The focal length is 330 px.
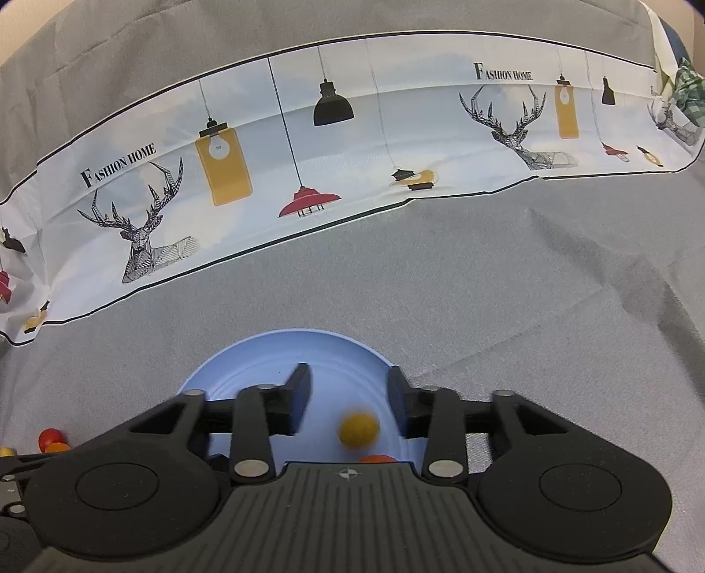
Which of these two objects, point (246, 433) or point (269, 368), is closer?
point (246, 433)

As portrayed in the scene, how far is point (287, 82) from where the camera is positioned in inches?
14.85

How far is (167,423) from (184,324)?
263mm

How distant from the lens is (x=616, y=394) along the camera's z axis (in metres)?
0.20

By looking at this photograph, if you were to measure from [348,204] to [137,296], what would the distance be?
0.29 metres

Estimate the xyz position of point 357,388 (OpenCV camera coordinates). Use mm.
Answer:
(6, 69, 239)

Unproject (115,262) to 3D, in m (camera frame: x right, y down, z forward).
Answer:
(-0.350, -0.050, 0.401)

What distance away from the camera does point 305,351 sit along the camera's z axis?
0.26 meters

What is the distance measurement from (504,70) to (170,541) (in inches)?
24.60

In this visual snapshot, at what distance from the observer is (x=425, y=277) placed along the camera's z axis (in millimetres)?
310

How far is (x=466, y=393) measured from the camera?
0.23 m

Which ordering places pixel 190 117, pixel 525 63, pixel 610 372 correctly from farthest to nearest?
pixel 525 63 > pixel 190 117 > pixel 610 372

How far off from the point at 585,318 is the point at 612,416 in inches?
3.97

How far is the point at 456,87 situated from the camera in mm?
419

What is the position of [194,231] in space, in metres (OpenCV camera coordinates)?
(-0.213, -0.088, 0.412)

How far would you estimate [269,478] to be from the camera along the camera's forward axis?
55 millimetres

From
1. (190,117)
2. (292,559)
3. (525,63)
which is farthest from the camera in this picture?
(525,63)

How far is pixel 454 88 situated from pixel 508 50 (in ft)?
0.46

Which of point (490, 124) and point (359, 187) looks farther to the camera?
point (490, 124)

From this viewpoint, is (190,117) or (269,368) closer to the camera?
(269,368)

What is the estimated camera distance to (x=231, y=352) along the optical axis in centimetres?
25.3

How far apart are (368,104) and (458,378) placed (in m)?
0.39

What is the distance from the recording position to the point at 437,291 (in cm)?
29.7
